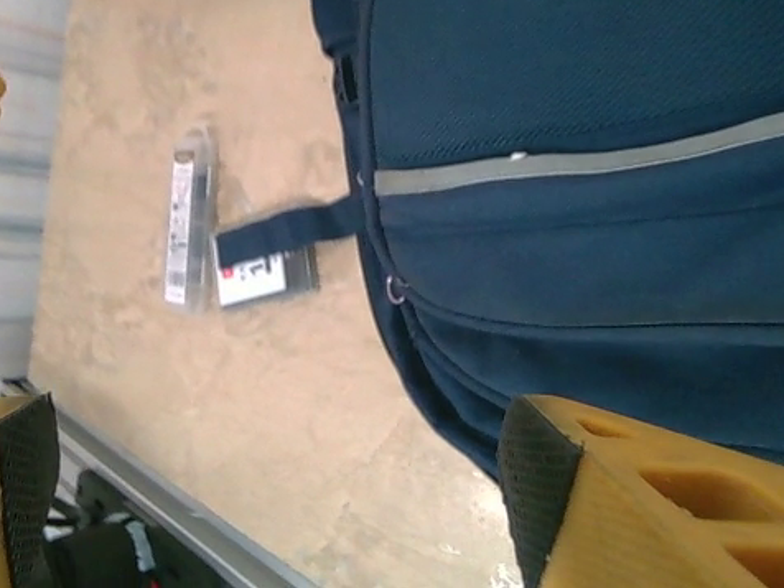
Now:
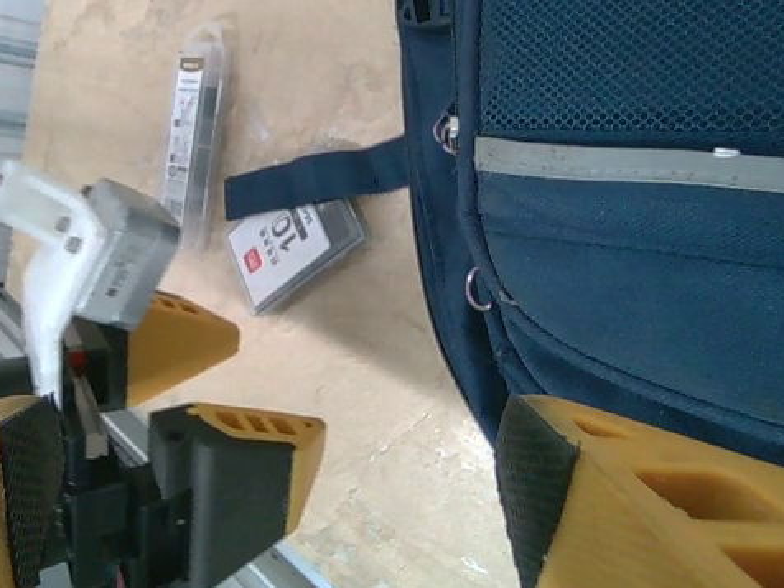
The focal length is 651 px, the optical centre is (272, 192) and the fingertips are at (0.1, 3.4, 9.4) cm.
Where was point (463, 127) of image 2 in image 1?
[365, 166]
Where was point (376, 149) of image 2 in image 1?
[336, 204]
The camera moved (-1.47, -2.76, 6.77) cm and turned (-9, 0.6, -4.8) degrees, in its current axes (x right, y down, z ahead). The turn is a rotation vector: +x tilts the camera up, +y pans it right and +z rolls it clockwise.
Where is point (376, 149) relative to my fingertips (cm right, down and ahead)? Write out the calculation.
In image 1: (336, 204)
Lens distortion: small
Corrected for the turn = (336, 204) rotated by (9, -0.6, 4.8) degrees = (333, 106)
Disparity in x = 333 - 376 = -43 px
Pixels from centre = 333 - 272 = 61 px
Depth = (focal length × move right - pixels from centre × move ahead) / disparity = (651 × (-1.47) - 61 × 6.77) / (-43) = (-956.97 - 412.97) / (-43) = -1369.94 / (-43) = 31.9 cm
Right of the camera = (x - centre x) × depth / focal length = (376 - 272) × 31.9 / 651 = 5.1 cm
Down from the camera = (y - centre y) × depth / focal length = (149 - 192) × 31.9 / 651 = -2.1 cm
From the fingertips = (right, down, depth) - fingertips = (5.1, -2.1, 31.9) - (0.1, 3.4, 9.4) = (5.0, -5.5, 22.5) cm
Would the fingertips close on that exact spot? no
